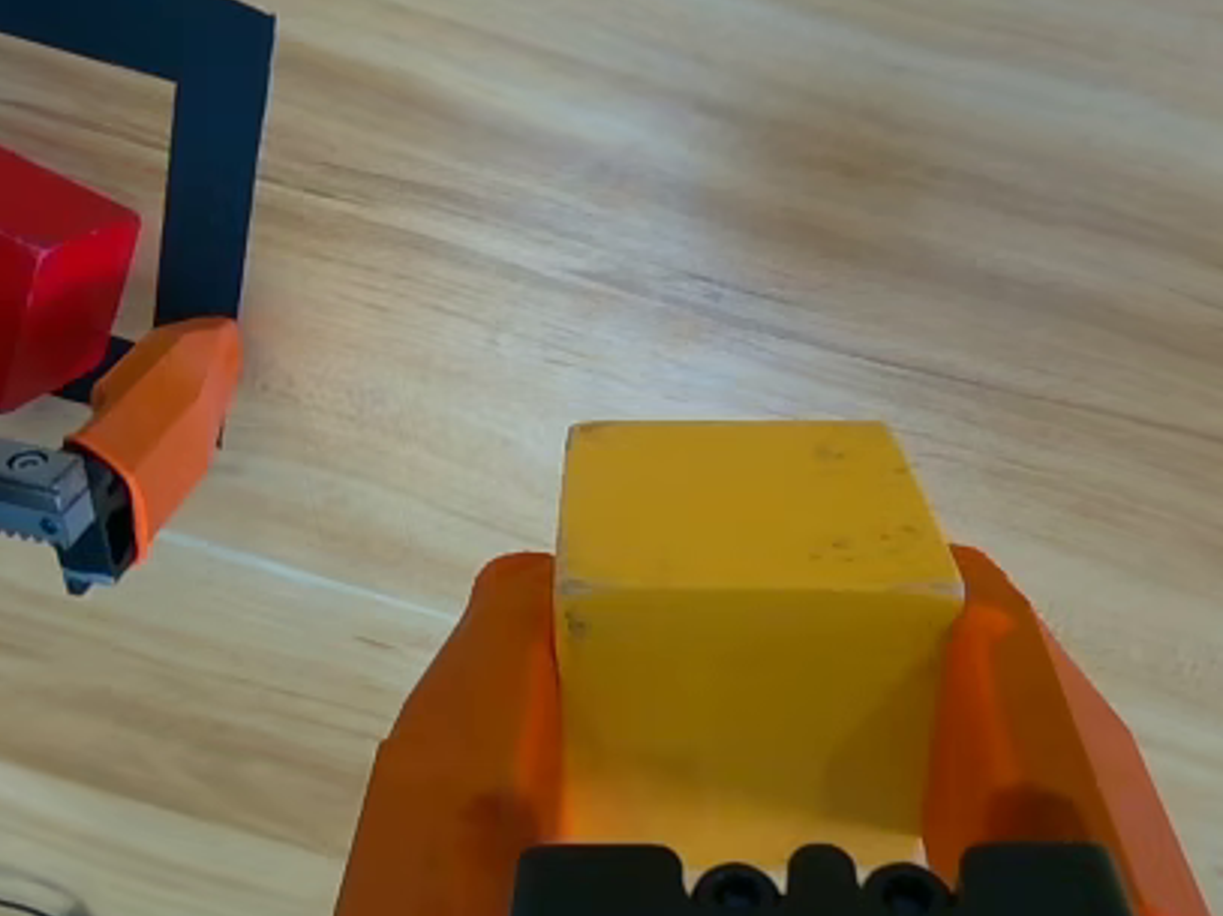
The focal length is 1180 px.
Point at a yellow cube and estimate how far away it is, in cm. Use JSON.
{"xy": [758, 587], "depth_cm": 12.0}
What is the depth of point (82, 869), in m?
0.353
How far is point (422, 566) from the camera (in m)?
0.298
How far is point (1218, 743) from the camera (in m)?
0.298
